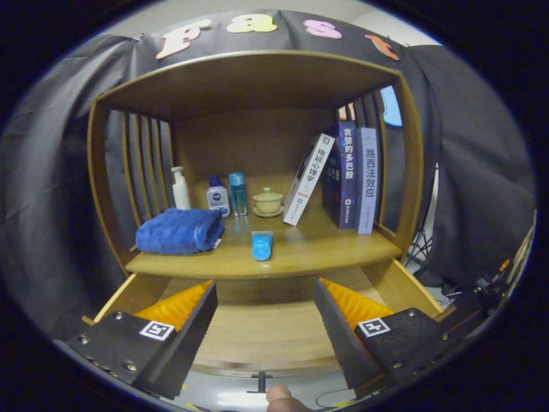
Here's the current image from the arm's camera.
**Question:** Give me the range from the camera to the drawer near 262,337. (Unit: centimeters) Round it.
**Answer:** 24

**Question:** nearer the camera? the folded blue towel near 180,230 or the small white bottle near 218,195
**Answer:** folded blue towel

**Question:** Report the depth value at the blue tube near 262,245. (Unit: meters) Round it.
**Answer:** 0.30

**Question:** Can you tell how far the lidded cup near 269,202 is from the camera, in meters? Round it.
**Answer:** 0.49

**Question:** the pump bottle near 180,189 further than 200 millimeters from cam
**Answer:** yes

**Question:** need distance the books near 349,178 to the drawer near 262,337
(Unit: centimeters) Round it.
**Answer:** 39

